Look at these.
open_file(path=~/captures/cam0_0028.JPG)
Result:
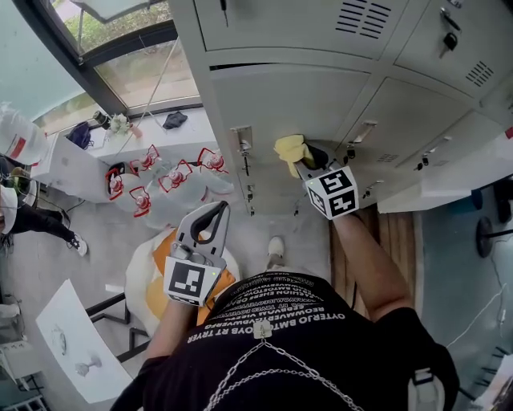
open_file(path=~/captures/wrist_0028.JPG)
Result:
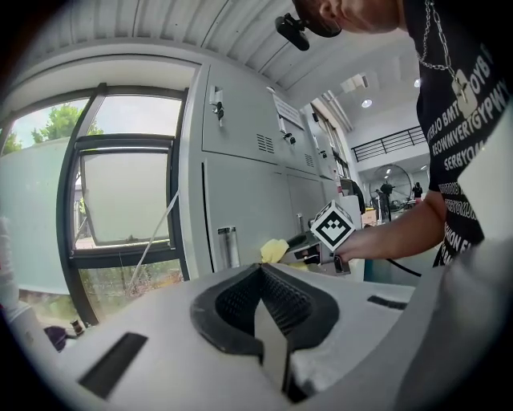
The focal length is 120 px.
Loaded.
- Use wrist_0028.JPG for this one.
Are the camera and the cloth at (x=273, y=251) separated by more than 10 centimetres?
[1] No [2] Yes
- 2
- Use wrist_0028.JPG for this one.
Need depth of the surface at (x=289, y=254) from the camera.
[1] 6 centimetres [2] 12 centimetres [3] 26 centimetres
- 3
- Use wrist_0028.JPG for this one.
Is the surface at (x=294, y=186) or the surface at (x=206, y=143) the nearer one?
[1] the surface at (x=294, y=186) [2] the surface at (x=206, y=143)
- 2
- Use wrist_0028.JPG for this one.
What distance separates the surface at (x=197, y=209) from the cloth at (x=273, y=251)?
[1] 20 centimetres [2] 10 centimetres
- 1
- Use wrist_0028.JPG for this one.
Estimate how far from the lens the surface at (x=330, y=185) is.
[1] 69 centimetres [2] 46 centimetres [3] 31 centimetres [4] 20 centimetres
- 1
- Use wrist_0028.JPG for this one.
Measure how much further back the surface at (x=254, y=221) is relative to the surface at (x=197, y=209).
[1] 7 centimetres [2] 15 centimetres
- 1
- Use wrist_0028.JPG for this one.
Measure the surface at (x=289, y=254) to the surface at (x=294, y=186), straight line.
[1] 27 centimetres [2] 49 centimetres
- 1
